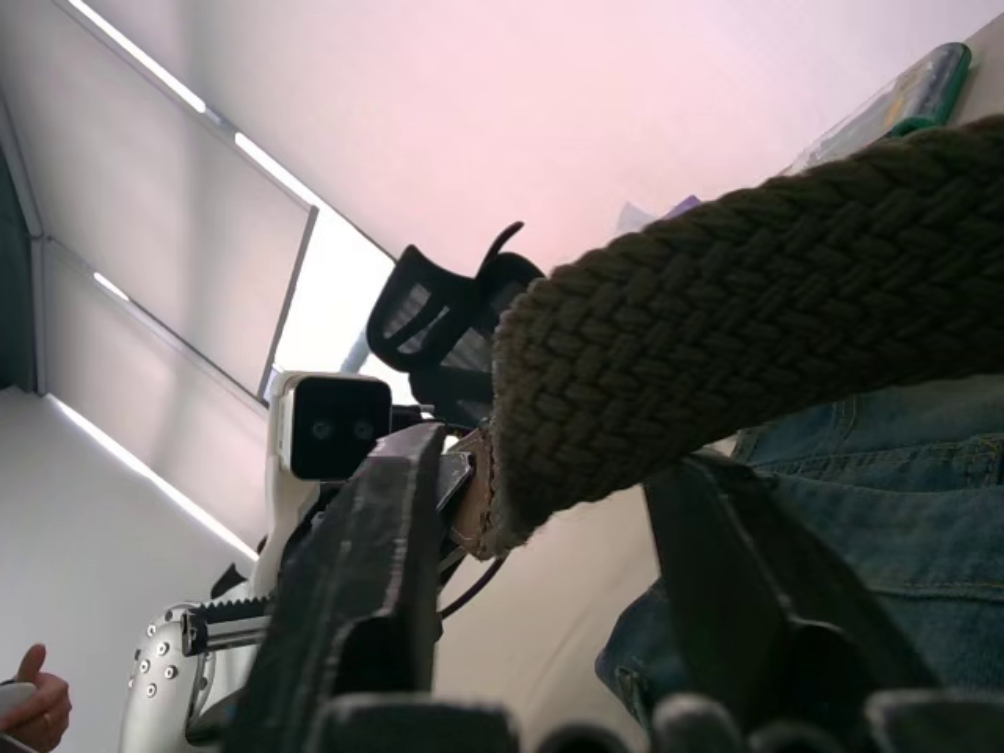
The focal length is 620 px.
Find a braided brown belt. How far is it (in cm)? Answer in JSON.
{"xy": [827, 283], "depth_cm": 7.6}
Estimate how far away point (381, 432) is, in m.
0.25
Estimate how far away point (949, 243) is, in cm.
7.2
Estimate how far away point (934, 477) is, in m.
0.23
